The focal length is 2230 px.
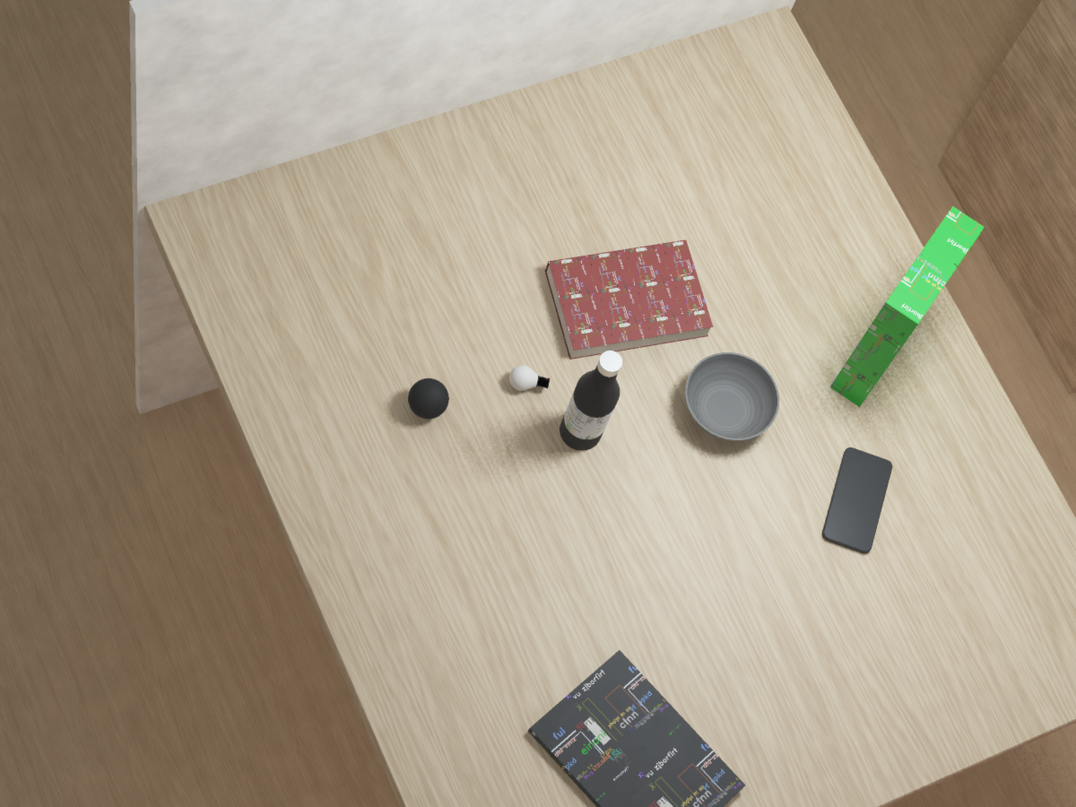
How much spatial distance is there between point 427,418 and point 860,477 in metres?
0.62

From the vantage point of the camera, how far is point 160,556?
3.71m

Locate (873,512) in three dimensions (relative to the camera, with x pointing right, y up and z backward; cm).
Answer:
(47.2, -15.3, -313.7)

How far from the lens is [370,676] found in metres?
2.93

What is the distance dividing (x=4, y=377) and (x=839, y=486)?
149.6cm

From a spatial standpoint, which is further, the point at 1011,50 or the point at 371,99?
the point at 1011,50

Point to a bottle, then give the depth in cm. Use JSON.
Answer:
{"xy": [592, 403], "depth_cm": 298.3}

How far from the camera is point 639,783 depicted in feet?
9.57

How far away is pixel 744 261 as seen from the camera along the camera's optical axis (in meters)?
3.28

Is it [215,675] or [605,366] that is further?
[215,675]

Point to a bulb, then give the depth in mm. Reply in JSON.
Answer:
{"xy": [526, 378], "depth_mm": 3110}

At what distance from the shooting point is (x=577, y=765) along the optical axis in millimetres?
2913

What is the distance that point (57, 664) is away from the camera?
361.3 cm

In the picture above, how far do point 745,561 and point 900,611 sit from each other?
0.23 metres

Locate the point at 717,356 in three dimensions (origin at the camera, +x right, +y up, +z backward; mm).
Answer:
(255, 67, -3159)

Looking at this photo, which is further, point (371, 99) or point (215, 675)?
point (215, 675)

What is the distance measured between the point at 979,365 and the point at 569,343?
0.61 m

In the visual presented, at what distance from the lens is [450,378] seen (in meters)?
3.13

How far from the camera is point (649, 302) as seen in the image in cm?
319.2
